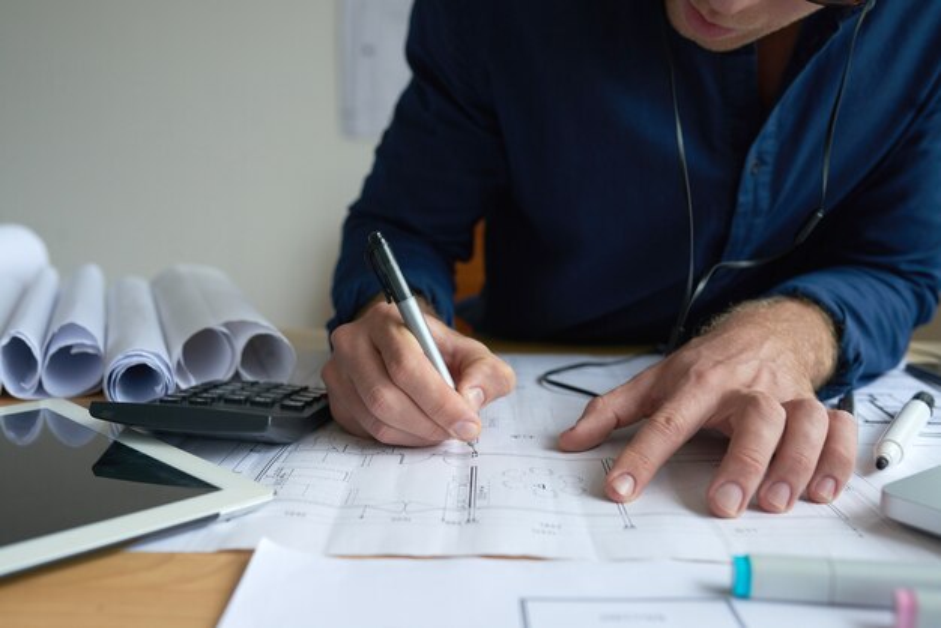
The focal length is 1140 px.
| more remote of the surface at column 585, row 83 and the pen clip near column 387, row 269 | surface at column 585, row 83 |
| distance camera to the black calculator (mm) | 693 |
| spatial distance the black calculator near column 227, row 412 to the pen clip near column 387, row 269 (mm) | 137 |
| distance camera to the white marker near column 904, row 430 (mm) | 729 |
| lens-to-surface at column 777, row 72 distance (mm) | 958 |
